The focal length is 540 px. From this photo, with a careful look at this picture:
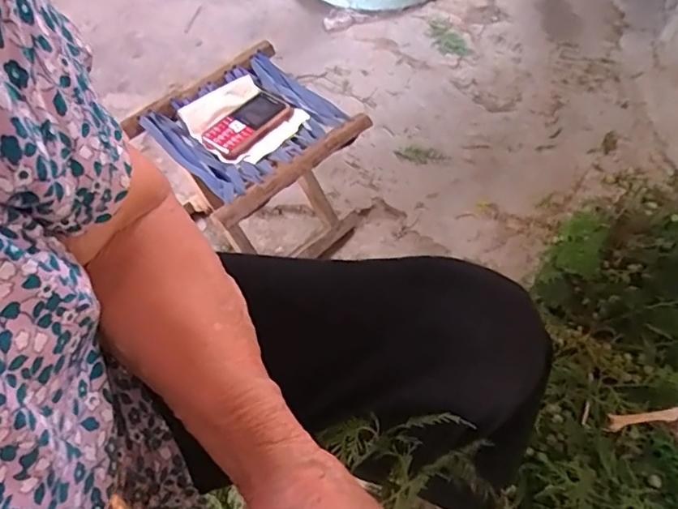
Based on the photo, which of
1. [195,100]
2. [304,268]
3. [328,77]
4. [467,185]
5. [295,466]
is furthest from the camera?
[328,77]

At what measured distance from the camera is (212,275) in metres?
0.315

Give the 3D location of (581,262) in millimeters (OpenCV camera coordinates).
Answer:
(381, 12, 846)

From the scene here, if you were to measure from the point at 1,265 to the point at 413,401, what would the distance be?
22.4 centimetres

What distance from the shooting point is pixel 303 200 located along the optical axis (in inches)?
36.64

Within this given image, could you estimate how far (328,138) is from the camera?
71.2cm

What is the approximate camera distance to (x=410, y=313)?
0.321 m

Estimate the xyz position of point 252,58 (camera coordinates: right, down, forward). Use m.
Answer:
(-0.123, -0.279, 0.768)

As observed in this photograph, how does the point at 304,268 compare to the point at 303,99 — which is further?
the point at 303,99

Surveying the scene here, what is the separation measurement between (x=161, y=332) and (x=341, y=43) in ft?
3.411

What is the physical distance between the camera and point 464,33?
1.209 metres

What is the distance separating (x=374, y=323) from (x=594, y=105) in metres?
0.960

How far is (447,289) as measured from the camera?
320mm

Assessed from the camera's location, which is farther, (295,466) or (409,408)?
(409,408)

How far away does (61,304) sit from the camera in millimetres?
237

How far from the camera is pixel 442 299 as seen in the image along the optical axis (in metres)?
0.317

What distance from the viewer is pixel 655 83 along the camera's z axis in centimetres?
108.5

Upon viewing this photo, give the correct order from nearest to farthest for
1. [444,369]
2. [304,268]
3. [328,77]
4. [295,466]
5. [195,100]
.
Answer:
[295,466] → [444,369] → [304,268] → [195,100] → [328,77]

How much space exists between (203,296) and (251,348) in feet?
0.133

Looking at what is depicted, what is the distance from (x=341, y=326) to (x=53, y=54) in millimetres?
207

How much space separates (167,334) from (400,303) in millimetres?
135

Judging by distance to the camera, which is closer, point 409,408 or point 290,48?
point 409,408

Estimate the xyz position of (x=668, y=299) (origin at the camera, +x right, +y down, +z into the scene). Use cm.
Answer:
(44.7, 6.1, 73.1)
